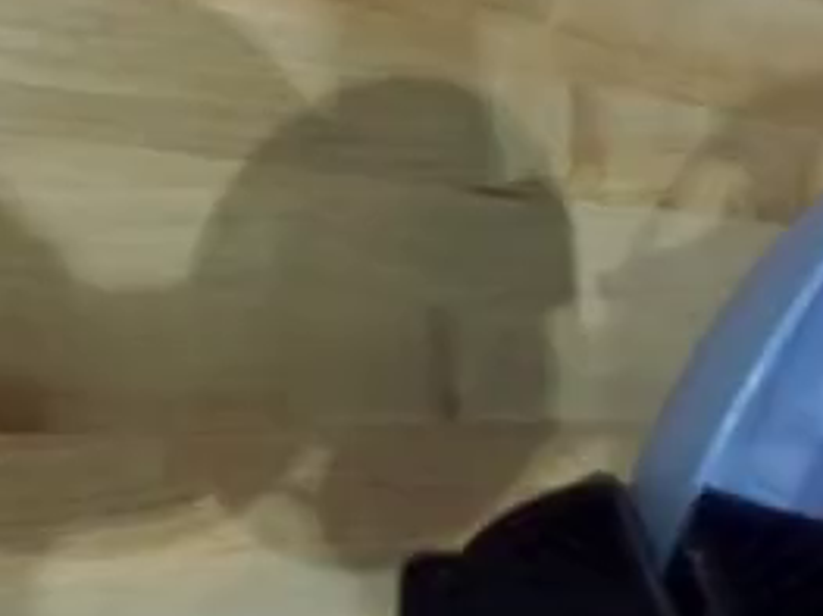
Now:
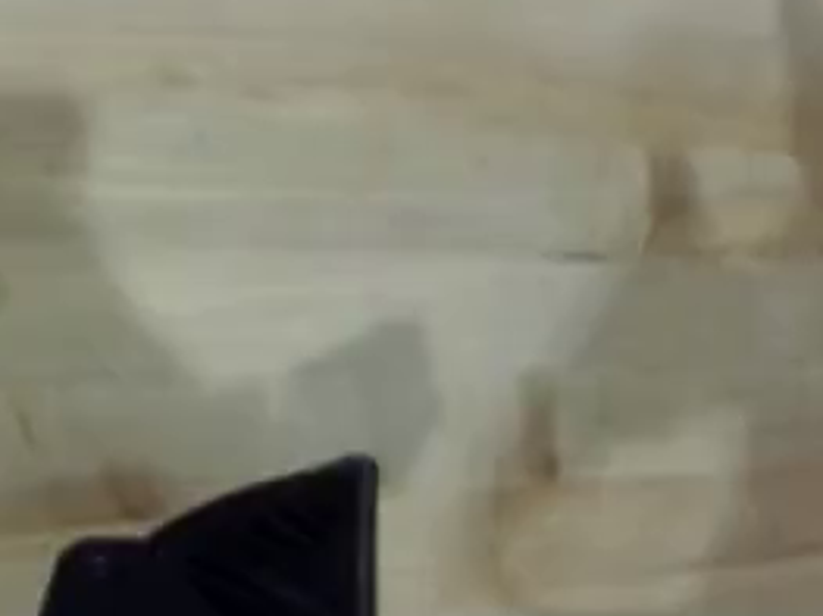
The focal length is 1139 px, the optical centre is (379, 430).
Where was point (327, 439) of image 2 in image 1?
[226, 361]
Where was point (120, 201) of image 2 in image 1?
[11, 82]
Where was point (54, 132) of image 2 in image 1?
out of view
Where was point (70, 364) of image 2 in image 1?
out of view
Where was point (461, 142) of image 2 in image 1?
[383, 58]
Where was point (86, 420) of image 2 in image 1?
out of view
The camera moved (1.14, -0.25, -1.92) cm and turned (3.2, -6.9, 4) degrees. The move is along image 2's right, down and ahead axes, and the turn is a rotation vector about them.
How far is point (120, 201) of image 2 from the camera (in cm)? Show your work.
Same point in image 1: (11, 82)
Lens distortion: small
With the camera's turn undone = (11, 82) rotated by (-3.2, 6.9, -4) degrees = (142, 181)
Shift in x = 142 − 120 = 22 px
Pixels from centre = 142 − 379 = -237 px
Depth = (focal length × move right − pixels from centre × move ahead) ÷ shift = (1139 × 1.14 − (-237) × (-1.92)) ÷ 22 = (1298.46 − 455.04) ÷ 22 = 843.42 ÷ 22 = 38.3 cm
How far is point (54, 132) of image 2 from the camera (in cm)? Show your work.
Same point in image 1: out of view, so can't triangulate
Estimated depth ≈ 36.4 cm
